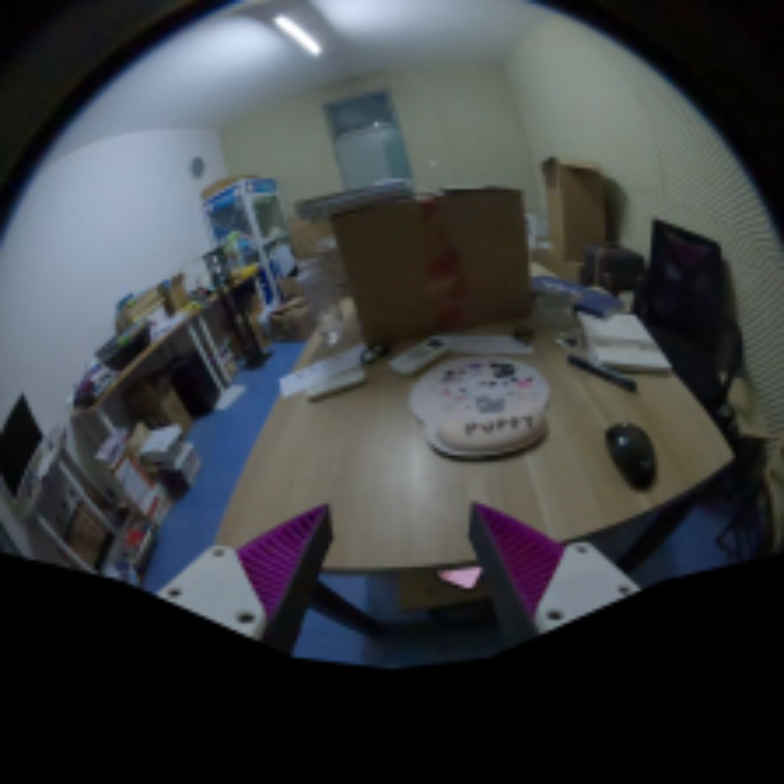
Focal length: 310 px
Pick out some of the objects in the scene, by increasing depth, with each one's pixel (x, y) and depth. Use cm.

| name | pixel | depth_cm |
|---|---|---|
| black computer mouse | [631, 449] | 28.5 |
| white puppy mouse pad | [477, 407] | 46.0 |
| pink paper | [467, 579] | 48.2 |
| open notebook | [621, 344] | 48.3 |
| cardboard box | [456, 257] | 59.5 |
| white remote control | [337, 383] | 59.9 |
| white remote control | [425, 355] | 60.2 |
| white paper sheet | [460, 344] | 63.8 |
| white paper sheet | [295, 383] | 65.8 |
| clear glass cup | [330, 320] | 76.4 |
| cardboard box | [572, 187] | 150.7 |
| cardboard box | [152, 400] | 161.3 |
| cardboard box | [568, 271] | 192.3 |
| cardboard box | [173, 295] | 196.8 |
| cardboard box | [292, 323] | 291.7 |

